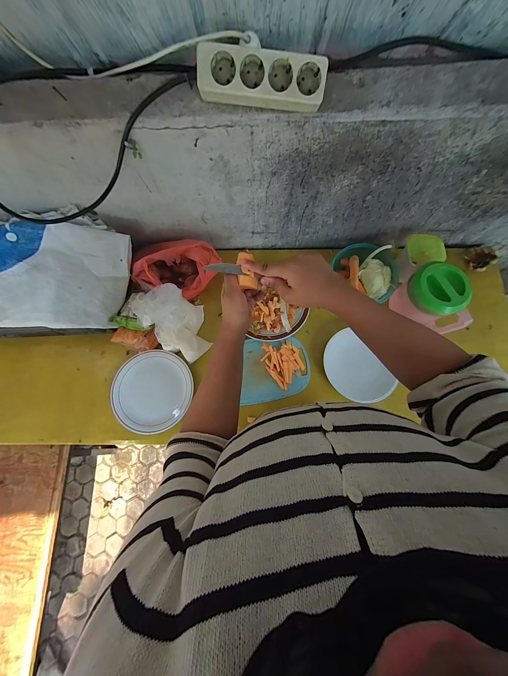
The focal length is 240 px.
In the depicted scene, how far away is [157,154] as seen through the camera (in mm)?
484

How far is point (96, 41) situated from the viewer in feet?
1.311

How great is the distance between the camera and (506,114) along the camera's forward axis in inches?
16.75

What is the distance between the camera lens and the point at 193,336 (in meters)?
0.649

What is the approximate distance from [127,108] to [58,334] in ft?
1.893

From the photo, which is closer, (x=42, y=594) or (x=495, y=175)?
(x=495, y=175)

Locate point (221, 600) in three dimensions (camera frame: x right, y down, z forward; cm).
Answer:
(-2.1, 16.8, 15.2)

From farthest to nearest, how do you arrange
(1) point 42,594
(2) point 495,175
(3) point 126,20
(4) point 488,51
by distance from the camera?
(1) point 42,594, (2) point 495,175, (4) point 488,51, (3) point 126,20

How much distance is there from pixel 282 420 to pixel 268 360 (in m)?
0.387

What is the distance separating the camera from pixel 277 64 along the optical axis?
37.1 cm

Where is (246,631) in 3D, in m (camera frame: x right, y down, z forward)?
(-0.004, 0.174, 0.141)

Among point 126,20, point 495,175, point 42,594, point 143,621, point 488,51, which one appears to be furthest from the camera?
point 42,594

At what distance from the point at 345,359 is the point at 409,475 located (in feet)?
1.443

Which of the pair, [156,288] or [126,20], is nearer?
[126,20]

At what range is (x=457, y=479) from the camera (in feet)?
0.660

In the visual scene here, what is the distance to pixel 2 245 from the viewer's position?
23.70 inches

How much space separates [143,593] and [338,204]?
0.757 metres

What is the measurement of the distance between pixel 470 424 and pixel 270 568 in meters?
0.257

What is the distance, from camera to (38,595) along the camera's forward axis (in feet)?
2.606

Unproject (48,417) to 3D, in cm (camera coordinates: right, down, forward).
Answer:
(-57.1, 22.2, 66.3)

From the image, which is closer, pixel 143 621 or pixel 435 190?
pixel 143 621

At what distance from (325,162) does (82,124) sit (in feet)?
1.537

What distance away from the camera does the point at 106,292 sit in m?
0.647
